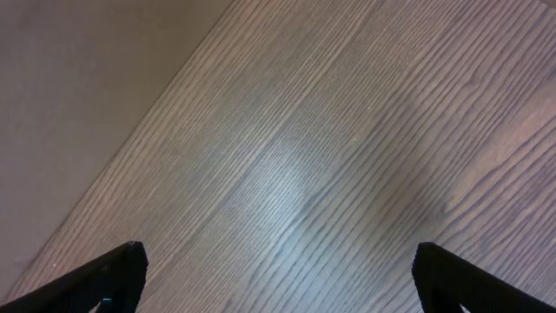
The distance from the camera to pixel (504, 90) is 31.2 centimeters.
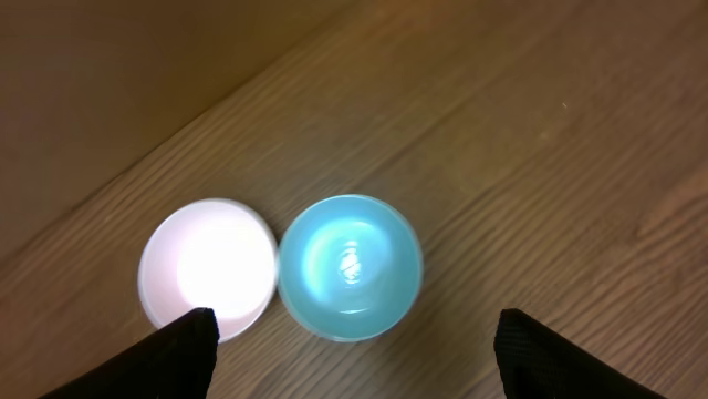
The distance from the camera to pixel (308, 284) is 33.4 centimeters.
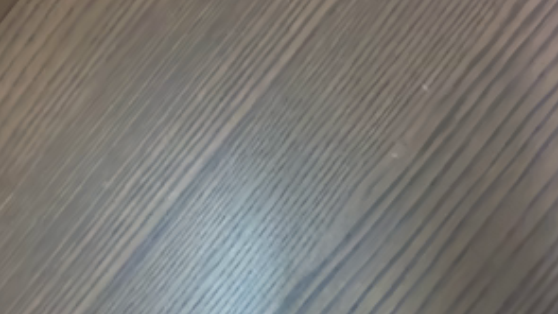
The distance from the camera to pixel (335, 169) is 34.8 centimeters.
